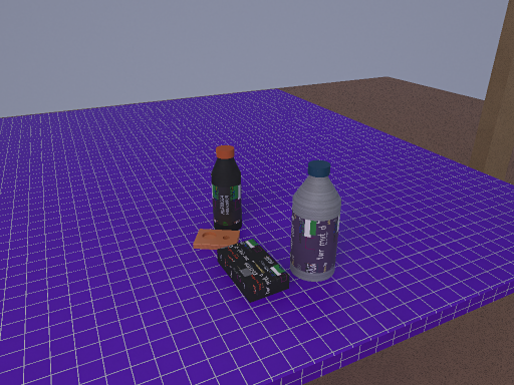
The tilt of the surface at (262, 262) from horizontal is 0 deg.
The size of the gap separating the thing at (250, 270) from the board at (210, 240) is 0.014 metres.
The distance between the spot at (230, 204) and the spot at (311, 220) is 0.184 metres.
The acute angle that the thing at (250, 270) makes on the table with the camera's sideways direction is 61 deg.
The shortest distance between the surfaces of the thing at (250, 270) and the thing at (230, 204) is 0.068 metres.
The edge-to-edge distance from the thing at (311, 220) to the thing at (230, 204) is 0.126 metres.
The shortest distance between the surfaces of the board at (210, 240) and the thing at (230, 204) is 0.005 metres.
